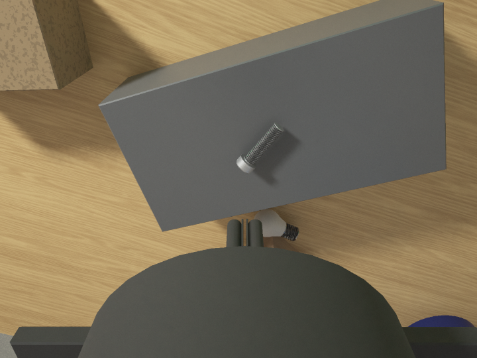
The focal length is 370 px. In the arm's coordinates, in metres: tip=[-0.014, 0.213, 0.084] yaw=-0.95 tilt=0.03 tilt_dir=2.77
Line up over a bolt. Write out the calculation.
Bolt: at (259, 149)
Where the gripper would land: (248, 135)
Offset right in the picture ≈ 0.007 m
Offset up in the picture ≈ -0.005 m
Picture right, in the arm's axes = (cos(yaw), sin(yaw)) = (cos(-0.95), sin(-0.95)) = (0.582, -0.813)
Picture up, in the arm's axes = (-sin(yaw), cos(yaw)) = (0.813, 0.582)
Move = offset right × picture right + offset up × picture up = 0.007 × (0.582, -0.813) + (-0.005) × (0.813, 0.582) = (0.000, -0.009) m
Target = tip + move = (-0.014, 0.213) + (0.000, -0.009) = (-0.014, 0.204) m
Distance to move = √(0.000² + (-0.009)²) = 0.009 m
Lined up before moving (within 0.02 m)? 0.009 < 0.02, so yes
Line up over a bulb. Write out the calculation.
Bulb: at (276, 225)
Where the gripper would land: (248, 135)
Offset right in the picture ≈ 0.025 m
Offset up in the picture ≈ -0.105 m
Picture right, in the arm's axes = (cos(yaw), sin(yaw)) = (cos(-0.95), sin(-0.95)) = (0.582, -0.813)
Picture up, in the arm's axes = (-sin(yaw), cos(yaw)) = (0.813, 0.582)
Move = offset right × picture right + offset up × picture up = 0.025 × (0.582, -0.813) + (-0.105) × (0.813, 0.582) = (-0.071, -0.081) m
Target = tip + move = (-0.014, 0.213) + (-0.071, -0.081) = (-0.085, 0.132) m
Distance to move = √((-0.071)² + (-0.081)²) = 0.108 m
Lined up before moving (within 0.02 m)? 0.108 ≥ 0.02, so no
